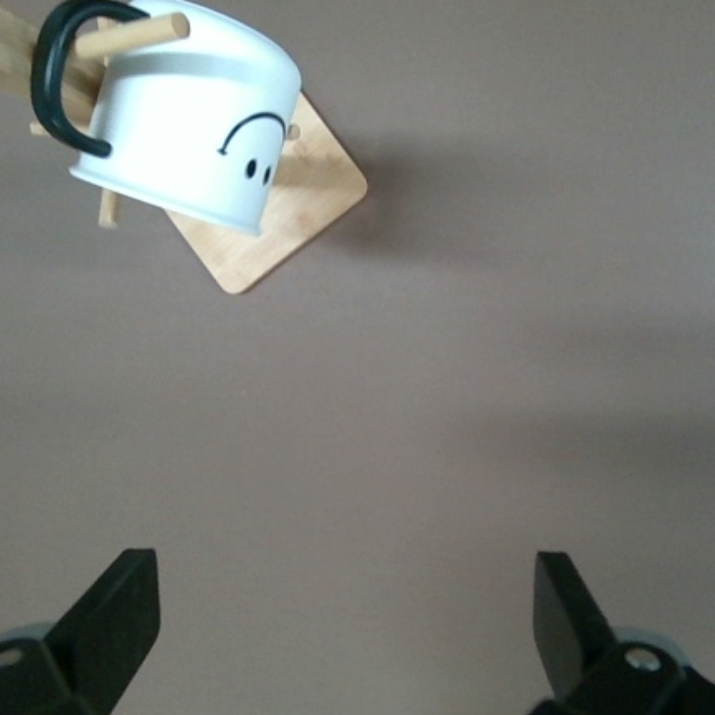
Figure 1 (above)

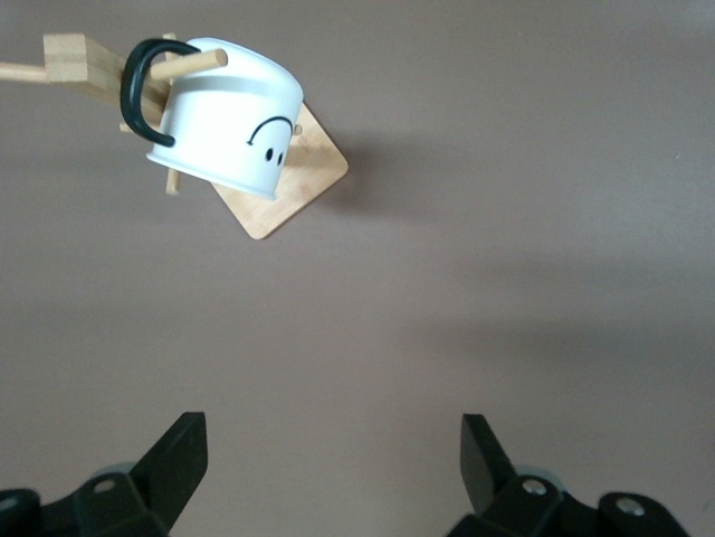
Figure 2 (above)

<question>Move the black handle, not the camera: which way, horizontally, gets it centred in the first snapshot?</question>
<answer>right</answer>
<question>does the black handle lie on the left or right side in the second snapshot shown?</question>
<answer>left</answer>
